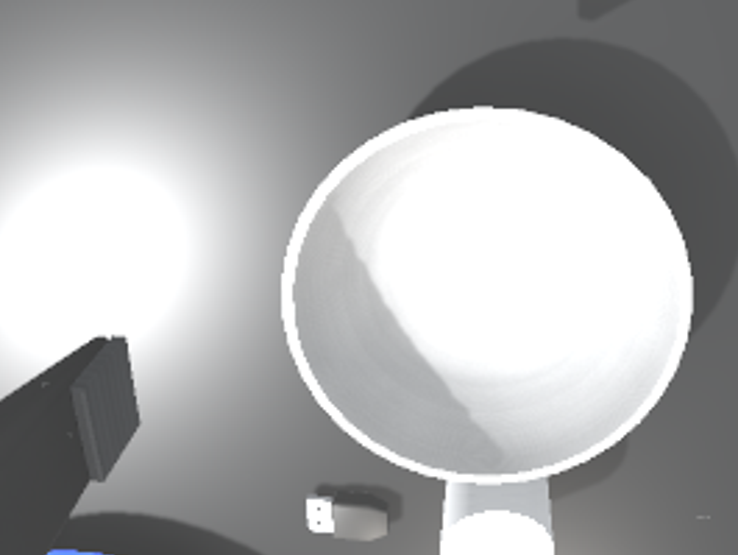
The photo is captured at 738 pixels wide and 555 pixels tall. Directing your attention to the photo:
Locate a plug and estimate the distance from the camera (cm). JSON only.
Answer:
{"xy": [349, 514], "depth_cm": 27.2}

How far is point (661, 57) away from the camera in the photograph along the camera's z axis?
210 millimetres

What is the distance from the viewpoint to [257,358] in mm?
264

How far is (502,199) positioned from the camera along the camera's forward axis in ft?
0.748

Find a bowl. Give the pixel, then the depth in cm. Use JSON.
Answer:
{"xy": [485, 294], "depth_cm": 24.0}

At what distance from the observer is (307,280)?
0.223 meters

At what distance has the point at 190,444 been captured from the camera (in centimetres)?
28.2

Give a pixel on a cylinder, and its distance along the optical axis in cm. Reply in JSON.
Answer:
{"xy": [497, 534], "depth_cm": 23.0}
